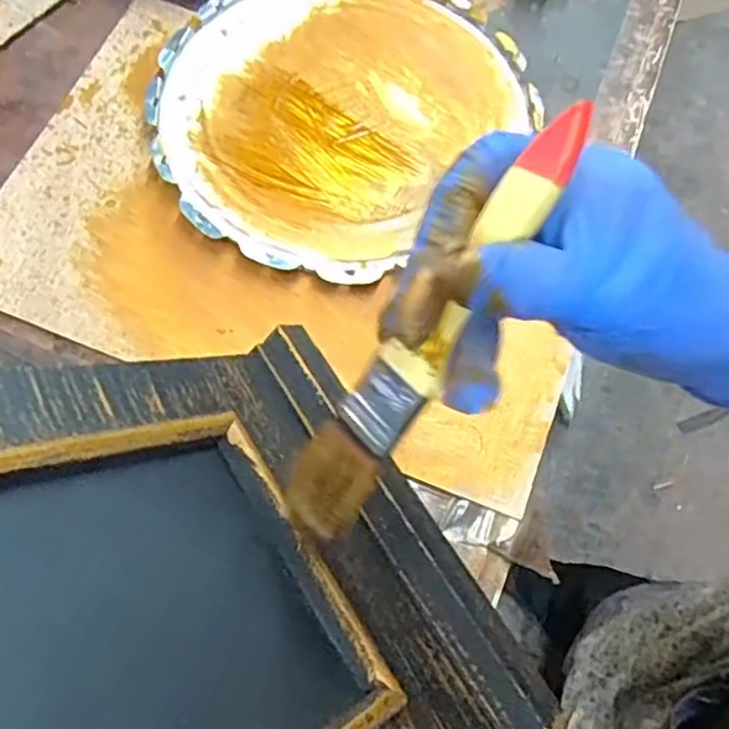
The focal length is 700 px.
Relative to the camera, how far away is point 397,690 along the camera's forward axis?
23.9 centimetres

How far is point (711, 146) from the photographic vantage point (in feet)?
4.802

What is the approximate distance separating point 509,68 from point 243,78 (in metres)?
0.222

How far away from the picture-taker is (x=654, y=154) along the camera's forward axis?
145.4cm

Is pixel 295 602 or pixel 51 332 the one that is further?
pixel 51 332

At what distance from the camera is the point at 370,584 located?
278mm

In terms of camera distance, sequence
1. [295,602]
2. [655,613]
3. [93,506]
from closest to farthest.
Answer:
[93,506]
[295,602]
[655,613]

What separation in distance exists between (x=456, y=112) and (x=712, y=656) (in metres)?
0.484

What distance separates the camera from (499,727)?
27.0 centimetres

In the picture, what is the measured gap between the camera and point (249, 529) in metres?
0.256

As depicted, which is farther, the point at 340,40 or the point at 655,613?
the point at 655,613

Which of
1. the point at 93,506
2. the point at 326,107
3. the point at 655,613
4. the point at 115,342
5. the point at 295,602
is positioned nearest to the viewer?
the point at 93,506

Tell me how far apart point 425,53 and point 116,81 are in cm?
25.8

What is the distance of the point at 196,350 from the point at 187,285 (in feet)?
0.176

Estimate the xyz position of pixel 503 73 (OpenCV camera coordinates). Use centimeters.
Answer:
(11.6, -24.3, 58.5)

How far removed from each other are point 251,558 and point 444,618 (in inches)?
3.48

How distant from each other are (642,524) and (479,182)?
3.649ft

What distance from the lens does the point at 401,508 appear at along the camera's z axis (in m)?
0.310

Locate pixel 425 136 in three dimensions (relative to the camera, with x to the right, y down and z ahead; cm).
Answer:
(4.8, -18.1, 55.6)

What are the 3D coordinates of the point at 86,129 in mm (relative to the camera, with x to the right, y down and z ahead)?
(-224, -189, 554)

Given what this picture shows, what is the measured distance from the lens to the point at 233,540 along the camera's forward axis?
24.9 cm

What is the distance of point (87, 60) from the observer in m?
0.587

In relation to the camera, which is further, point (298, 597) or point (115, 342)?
point (115, 342)
